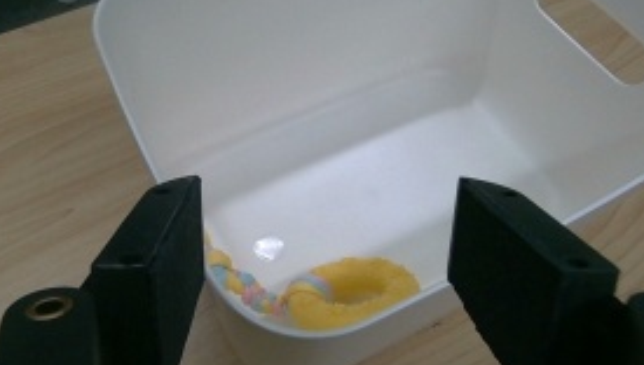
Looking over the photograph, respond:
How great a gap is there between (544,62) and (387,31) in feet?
0.33

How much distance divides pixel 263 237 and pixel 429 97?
168 millimetres

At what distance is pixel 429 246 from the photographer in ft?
1.08

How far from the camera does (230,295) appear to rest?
14.8 centimetres

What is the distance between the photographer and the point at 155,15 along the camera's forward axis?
0.766 feet

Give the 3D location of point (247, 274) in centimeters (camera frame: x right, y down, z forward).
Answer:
(-4.4, 5.4, 29.4)

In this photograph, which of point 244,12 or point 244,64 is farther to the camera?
point 244,64

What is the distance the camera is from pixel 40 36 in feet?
1.27

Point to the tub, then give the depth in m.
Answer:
(392, 83), 0.389 m

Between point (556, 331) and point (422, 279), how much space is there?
0.25 metres

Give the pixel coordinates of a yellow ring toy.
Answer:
(357,291)

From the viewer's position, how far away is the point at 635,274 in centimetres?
33.8

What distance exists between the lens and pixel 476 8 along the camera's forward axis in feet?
1.16

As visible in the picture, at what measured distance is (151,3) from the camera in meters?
0.23

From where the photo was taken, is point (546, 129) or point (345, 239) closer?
point (345, 239)

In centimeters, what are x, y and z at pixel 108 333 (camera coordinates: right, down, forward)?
(-3.1, 2.2, 7.1)

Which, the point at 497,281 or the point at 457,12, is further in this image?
the point at 457,12

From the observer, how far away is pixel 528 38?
337 millimetres

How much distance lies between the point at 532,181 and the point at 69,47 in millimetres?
359
